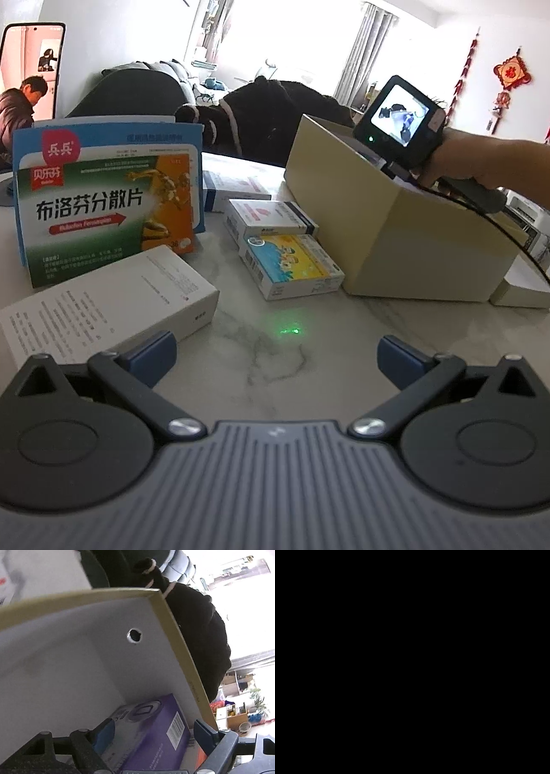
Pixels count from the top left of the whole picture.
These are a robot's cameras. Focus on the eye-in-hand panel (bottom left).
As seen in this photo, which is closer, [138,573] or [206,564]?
[138,573]

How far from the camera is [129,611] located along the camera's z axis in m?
0.173

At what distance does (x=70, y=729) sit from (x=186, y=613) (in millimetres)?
648

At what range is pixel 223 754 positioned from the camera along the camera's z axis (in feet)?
0.198

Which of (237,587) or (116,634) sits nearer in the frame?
(116,634)

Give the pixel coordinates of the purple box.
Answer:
[152, 734]

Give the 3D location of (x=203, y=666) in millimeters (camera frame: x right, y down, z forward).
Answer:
(289, 16, 731)

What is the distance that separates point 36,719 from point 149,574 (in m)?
0.637

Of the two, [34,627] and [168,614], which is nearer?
[34,627]

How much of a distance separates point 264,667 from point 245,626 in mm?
1186

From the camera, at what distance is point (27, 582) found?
0.156 meters

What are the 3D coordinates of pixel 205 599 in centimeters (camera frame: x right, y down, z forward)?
(29.3, -28.5, 70.5)

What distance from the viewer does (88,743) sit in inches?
3.05

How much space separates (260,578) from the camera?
312.6 centimetres

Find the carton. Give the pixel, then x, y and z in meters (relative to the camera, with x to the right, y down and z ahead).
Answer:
(59, 659), at (-0.078, -0.004, 0.163)

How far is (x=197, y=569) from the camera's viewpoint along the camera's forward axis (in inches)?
108.68

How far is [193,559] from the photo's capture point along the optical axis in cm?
215.5

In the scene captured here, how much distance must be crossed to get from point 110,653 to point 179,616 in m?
0.549

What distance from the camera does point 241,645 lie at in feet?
12.957
